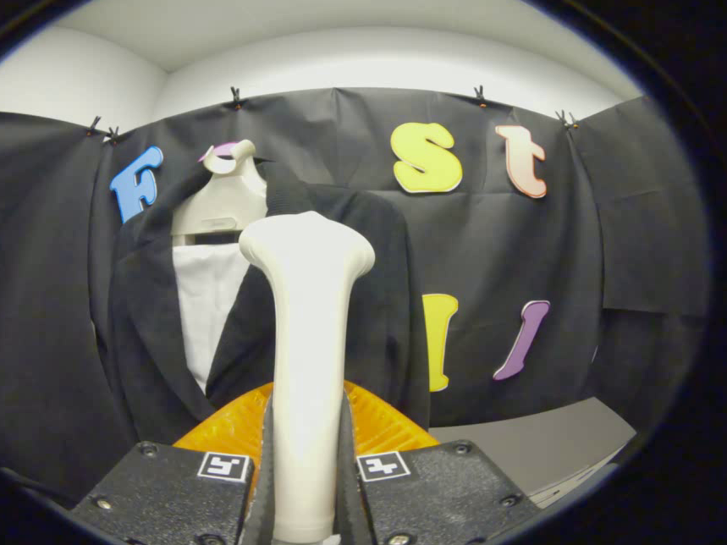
Which one is closer to the lens, pixel (138, 107) or pixel (99, 262), in this image?
It's pixel (99, 262).
Roughly how far is pixel (304, 111) from pixel (465, 160) in the actual scene in cm?
They're about 49.9 cm apart.
How much distance separates the camera from pixel (429, 206) in cm?
66.7 cm from the camera.
